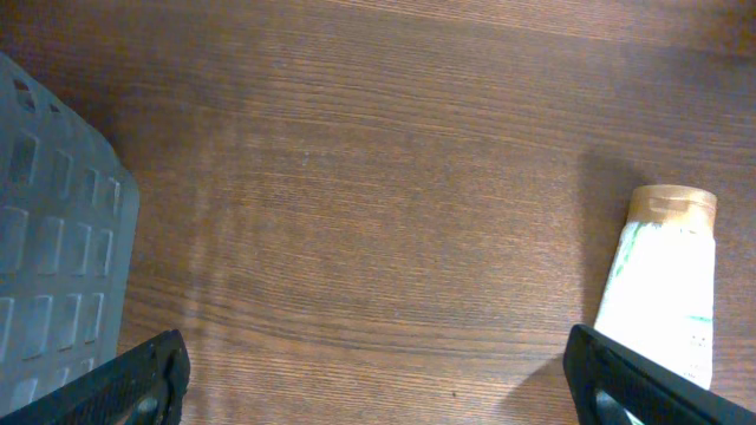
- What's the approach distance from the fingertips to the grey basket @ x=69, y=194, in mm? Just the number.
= 113
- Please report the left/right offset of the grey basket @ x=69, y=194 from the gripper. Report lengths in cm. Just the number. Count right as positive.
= -16.3
